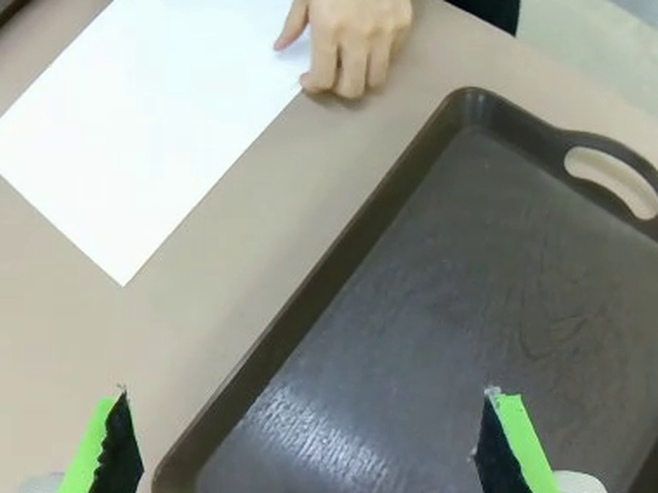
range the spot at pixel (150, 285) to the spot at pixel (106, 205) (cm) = 8.1
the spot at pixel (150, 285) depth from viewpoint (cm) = 45.7
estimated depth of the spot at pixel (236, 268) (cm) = 45.8
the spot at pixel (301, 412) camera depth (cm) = 41.2
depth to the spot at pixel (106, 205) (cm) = 48.3
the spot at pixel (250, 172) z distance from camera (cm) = 48.5
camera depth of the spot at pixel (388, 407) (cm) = 41.0
